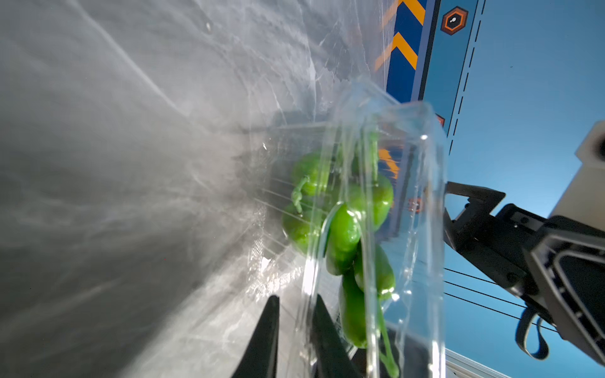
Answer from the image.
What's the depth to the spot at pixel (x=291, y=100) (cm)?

~13.2 centimeters

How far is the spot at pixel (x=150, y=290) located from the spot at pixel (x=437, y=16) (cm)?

~63.7 centimeters

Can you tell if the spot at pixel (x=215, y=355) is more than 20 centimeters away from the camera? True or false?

false

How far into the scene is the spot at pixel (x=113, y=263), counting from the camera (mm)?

~63 millimeters

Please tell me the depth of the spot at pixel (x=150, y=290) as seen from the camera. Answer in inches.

~2.9 inches

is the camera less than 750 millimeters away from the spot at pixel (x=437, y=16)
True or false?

true

